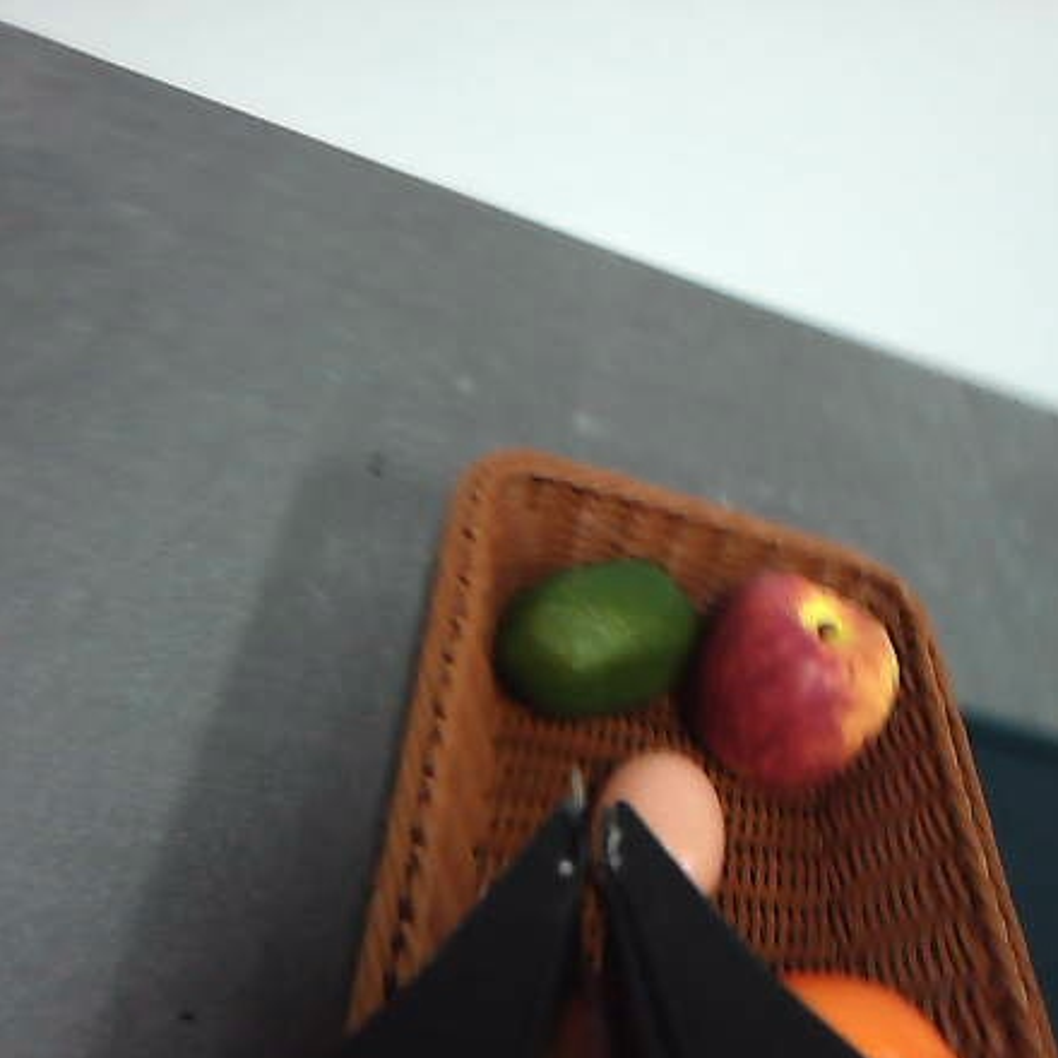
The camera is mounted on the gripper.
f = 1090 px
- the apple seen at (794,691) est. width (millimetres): 67
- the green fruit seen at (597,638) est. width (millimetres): 74
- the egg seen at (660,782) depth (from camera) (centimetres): 35.2
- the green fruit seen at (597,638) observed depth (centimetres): 37.3
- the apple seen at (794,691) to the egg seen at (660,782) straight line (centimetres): 5.9
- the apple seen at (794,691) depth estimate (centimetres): 37.3
